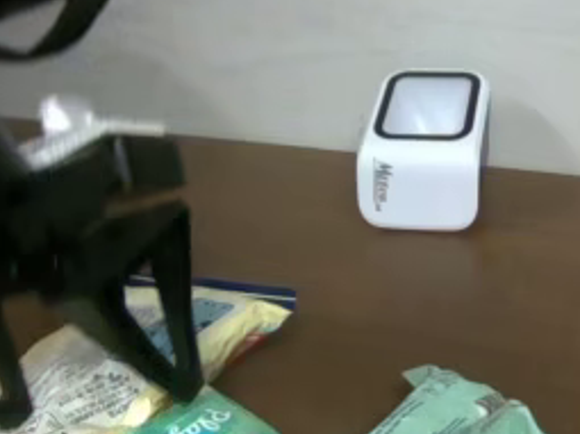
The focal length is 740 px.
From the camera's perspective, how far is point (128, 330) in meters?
0.288

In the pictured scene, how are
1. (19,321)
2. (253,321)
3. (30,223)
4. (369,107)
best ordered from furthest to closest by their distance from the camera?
(369,107), (19,321), (253,321), (30,223)

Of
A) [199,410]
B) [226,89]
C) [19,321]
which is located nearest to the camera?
[199,410]

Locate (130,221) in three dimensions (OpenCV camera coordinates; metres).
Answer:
(-0.056, 0.002, 0.290)

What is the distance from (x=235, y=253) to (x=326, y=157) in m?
0.186

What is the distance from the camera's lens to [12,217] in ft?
0.904

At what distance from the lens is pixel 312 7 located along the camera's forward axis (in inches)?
26.24

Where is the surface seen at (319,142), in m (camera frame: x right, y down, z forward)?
(0.031, -0.072, 0.726)

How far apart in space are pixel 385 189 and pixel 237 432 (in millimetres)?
269

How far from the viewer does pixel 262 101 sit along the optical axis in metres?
0.739

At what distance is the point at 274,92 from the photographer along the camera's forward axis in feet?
2.385

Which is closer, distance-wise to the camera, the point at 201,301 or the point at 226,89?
the point at 201,301

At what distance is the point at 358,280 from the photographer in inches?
19.47

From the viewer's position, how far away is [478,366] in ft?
1.279

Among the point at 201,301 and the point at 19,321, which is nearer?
the point at 201,301

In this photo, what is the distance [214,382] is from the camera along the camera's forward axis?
0.417m

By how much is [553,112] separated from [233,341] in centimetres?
34.5

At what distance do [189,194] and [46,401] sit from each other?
324 mm

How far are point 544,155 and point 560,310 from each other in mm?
219

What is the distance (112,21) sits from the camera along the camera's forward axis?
0.792 meters

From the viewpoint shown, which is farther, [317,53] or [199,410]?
[317,53]

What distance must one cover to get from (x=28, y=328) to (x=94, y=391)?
0.160 m

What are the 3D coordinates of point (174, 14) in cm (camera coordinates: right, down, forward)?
(-10.4, -19.0, 74.9)
